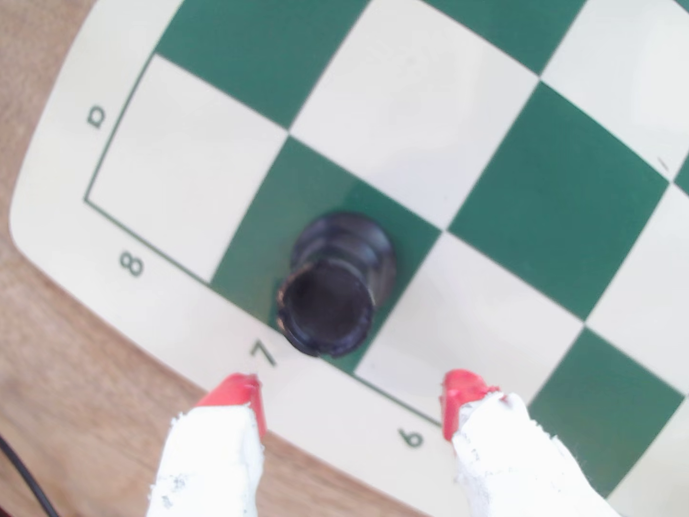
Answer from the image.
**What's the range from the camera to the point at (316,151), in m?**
Around 0.117 m.

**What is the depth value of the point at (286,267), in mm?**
Around 122 mm.

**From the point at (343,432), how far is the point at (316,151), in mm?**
Around 63 mm.

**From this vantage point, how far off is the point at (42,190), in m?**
Around 0.124 m.

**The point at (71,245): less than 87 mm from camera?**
No.

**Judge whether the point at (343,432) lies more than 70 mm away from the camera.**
Yes.

